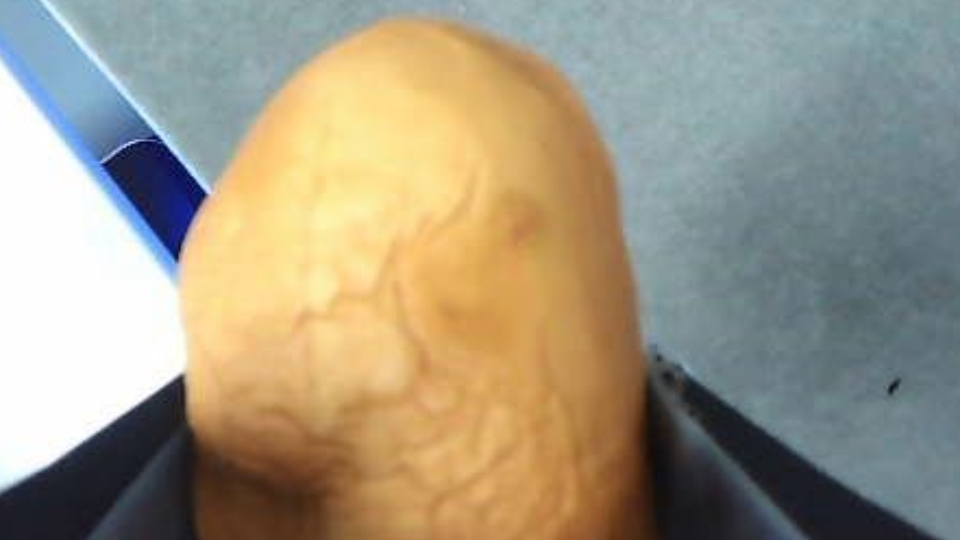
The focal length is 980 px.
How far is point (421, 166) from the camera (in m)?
0.10
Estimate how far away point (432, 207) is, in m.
0.10
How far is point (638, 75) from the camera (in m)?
0.33
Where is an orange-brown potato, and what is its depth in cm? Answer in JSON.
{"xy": [410, 281], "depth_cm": 9.5}
